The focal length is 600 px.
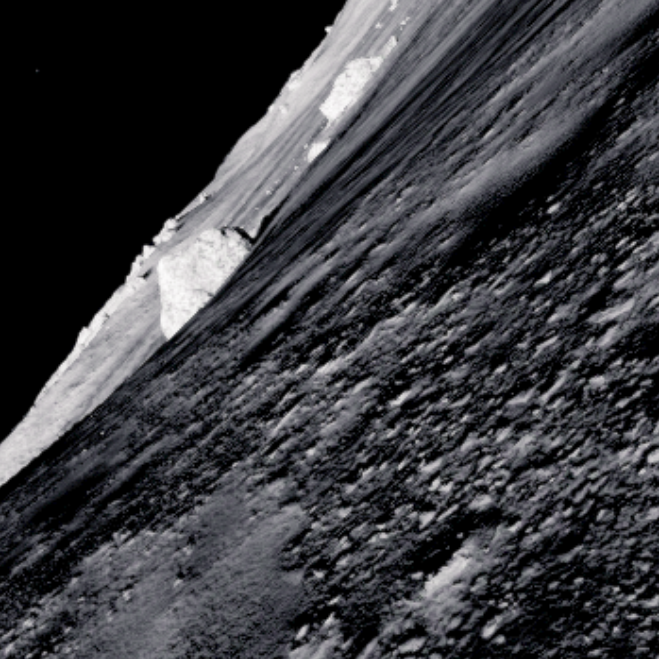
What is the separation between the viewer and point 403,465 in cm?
193

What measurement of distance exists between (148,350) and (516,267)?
57.6 meters

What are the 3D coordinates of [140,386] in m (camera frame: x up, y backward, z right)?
(-0.76, -8.45, -2.69)

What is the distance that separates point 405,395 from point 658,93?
1.57 m

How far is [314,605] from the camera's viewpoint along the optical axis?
1715 mm

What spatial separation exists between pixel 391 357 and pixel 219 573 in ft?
3.36

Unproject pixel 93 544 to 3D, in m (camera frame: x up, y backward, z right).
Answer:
(-1.20, -3.51, -1.36)

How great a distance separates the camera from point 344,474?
7.11ft

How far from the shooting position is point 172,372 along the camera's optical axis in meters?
6.87

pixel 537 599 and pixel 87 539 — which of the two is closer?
pixel 537 599

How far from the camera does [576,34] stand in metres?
4.27

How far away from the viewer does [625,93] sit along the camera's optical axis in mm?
2783

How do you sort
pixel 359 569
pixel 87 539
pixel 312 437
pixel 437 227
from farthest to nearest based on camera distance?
1. pixel 87 539
2. pixel 437 227
3. pixel 312 437
4. pixel 359 569

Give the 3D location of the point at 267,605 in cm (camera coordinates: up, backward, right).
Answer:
(-77, -188, -20)

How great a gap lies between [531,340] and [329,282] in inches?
102

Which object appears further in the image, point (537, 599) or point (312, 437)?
point (312, 437)

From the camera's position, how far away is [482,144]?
4.00 metres

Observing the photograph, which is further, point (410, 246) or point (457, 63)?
point (457, 63)

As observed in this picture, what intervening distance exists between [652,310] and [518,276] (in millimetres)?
728

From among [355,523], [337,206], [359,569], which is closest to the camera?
[359,569]

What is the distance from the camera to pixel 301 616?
1.72 meters

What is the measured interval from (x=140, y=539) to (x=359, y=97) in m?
46.6

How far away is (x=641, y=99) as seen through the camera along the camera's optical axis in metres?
2.60
